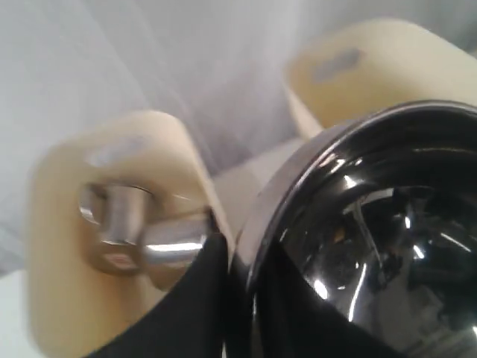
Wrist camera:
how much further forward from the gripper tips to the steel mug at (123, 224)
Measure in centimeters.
28.7 cm more.
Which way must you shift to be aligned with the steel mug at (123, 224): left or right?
The answer is left.
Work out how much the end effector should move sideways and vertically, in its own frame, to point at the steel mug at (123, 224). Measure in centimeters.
It's 13.8 cm to the left and 15.3 cm down.
